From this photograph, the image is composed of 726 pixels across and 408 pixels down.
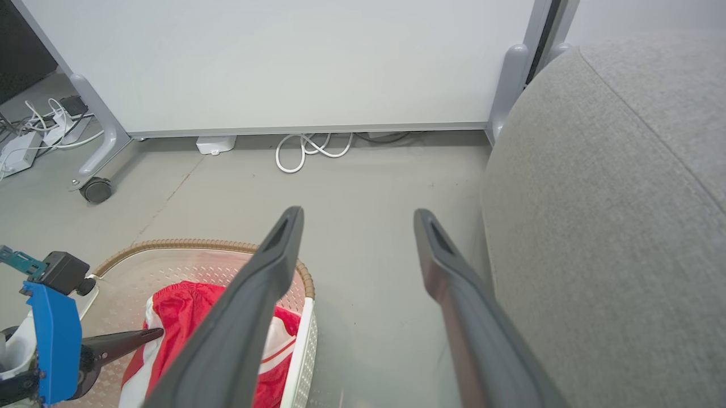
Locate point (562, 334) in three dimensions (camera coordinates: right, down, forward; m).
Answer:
(0.133, 0.087, 0.175)

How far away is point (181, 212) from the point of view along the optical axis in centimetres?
61.0

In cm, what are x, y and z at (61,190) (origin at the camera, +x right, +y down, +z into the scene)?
(-80.4, -3.1, 70.5)

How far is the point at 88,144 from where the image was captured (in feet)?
2.789

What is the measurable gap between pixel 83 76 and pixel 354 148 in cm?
65.4

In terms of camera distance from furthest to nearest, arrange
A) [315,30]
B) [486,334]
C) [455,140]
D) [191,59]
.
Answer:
[455,140] > [191,59] > [315,30] > [486,334]

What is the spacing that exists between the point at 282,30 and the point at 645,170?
560 mm

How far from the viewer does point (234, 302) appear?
6.6 centimetres

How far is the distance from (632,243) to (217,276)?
0.434 meters

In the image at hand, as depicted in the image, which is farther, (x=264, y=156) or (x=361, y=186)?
(x=264, y=156)

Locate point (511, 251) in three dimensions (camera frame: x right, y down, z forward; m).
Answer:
(0.149, 0.049, 0.271)

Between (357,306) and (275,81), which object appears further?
(275,81)

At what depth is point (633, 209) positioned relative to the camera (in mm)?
146

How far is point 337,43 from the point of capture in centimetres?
51.7

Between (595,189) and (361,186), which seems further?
(361,186)

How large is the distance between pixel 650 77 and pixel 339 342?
440 millimetres

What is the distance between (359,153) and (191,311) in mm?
499

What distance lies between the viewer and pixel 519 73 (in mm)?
523

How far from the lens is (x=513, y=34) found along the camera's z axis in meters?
0.481

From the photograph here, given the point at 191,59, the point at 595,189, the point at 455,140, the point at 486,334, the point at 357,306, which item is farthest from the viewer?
the point at 455,140

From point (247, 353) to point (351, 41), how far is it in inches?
22.08

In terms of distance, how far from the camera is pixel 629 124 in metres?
0.170

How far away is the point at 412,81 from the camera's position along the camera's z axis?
560mm
